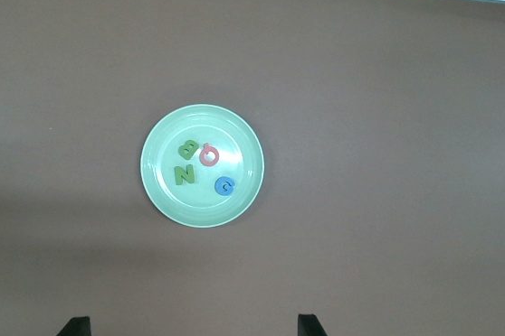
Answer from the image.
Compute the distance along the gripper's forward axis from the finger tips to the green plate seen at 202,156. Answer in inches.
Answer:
16.8
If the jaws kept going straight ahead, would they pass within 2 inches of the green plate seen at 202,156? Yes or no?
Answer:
no
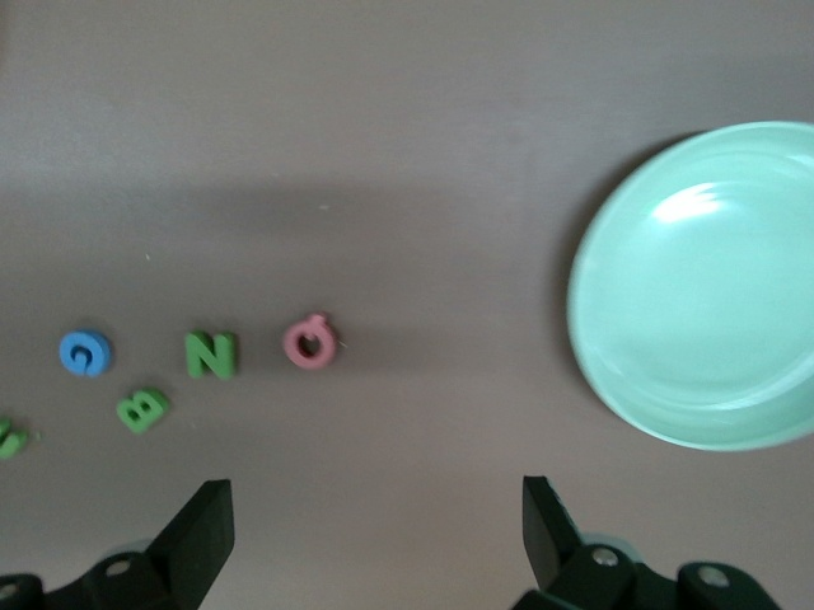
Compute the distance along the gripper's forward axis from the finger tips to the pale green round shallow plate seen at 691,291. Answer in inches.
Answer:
5.9
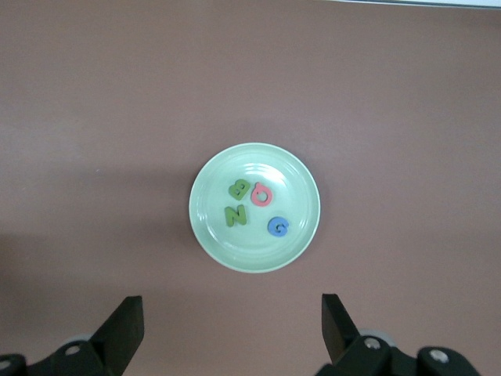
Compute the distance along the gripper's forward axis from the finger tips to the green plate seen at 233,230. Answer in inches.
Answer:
12.4
